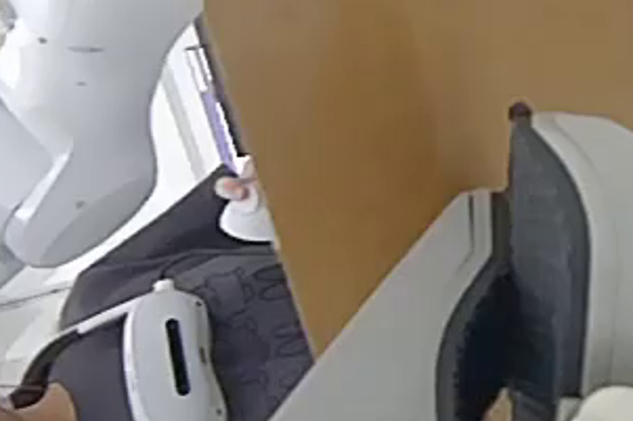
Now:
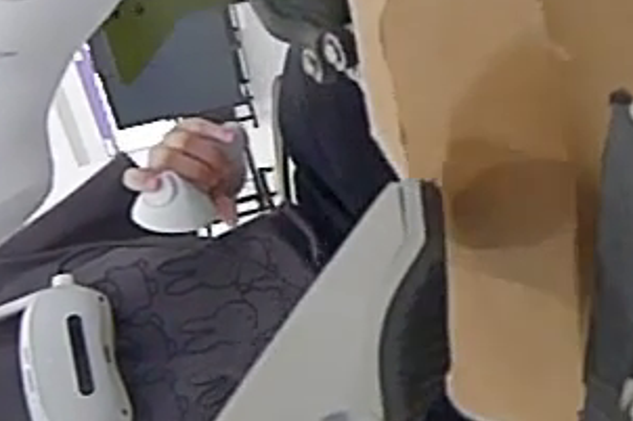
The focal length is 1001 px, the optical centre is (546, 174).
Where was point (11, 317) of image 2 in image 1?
[116, 321]
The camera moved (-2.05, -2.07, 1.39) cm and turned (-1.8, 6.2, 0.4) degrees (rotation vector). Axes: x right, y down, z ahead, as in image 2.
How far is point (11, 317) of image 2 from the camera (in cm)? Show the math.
Same point in image 1: (116, 321)
Lens distortion: too large to triangulate
Depth ≈ 90.5 cm
